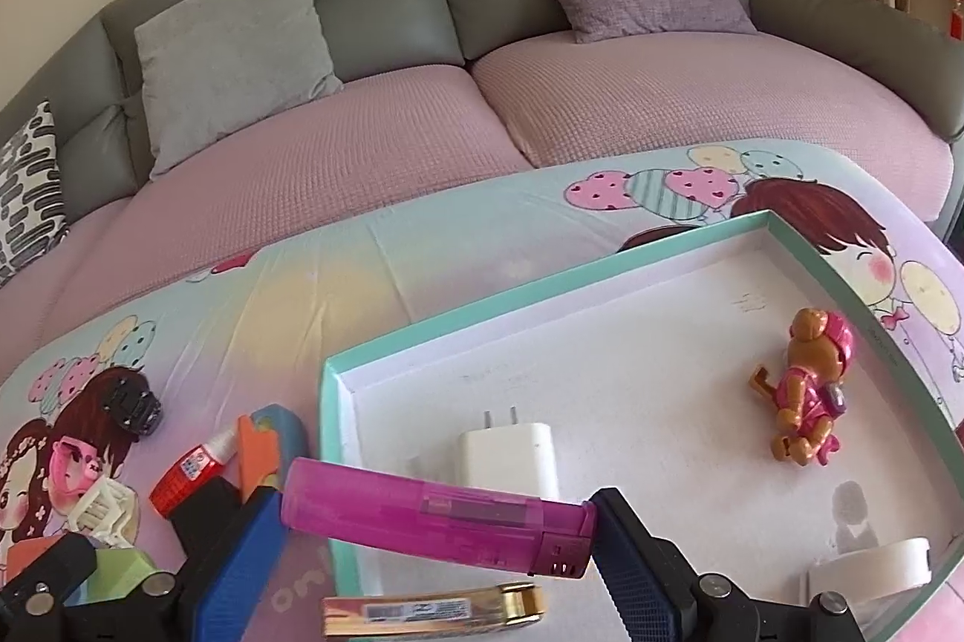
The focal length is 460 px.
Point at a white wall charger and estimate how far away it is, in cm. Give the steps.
Location: (512, 459)
Edges: (458, 441), (554, 457)
Span in pixels = sqrt((554 - 458)**2 + (457 - 441)**2) = 97 px
Physical span ~ 4.0 cm
Depth = focal length * physical span / span in pixels = 460 * 4.0 / 97 = 19.0 cm
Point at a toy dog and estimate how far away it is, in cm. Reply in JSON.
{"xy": [809, 398], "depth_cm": 15.0}
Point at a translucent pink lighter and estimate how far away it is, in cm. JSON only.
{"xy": [466, 525], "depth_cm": 10.1}
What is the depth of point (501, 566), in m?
0.10
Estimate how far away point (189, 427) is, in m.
0.28
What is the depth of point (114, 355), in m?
0.35
